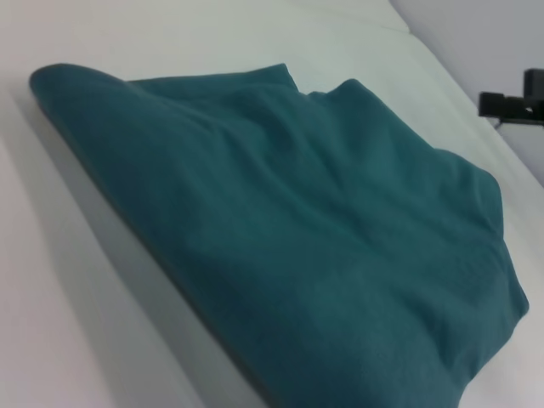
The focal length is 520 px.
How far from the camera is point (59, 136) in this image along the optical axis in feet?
0.789

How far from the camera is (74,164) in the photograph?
0.236 metres

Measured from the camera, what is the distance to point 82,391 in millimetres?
179

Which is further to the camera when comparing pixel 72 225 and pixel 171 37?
pixel 171 37

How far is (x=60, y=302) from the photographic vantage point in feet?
0.633

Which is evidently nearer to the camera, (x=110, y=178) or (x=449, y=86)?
(x=110, y=178)

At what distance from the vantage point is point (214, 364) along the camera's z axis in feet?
0.719

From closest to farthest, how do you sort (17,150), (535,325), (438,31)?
(17,150), (535,325), (438,31)

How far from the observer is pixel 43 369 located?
0.576 ft

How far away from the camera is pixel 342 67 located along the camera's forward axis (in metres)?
0.526

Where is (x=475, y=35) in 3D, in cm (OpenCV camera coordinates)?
(30.7, -25.4, 76.7)

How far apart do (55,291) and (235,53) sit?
26.0cm

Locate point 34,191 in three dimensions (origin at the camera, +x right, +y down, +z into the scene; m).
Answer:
(-0.095, -0.007, 0.215)

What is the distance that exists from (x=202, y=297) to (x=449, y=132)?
487mm

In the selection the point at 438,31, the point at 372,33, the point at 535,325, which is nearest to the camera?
the point at 535,325

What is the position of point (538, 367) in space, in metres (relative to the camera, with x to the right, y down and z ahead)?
(0.209, 0.123, 0.401)

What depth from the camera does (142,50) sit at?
1.066ft

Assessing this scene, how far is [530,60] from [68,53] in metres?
0.666

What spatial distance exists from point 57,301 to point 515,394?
31.1 cm

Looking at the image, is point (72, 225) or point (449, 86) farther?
point (449, 86)

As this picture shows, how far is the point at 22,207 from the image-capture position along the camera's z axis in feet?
0.678

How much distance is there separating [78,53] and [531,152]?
0.668 meters

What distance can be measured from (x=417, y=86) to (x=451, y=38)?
0.640 feet
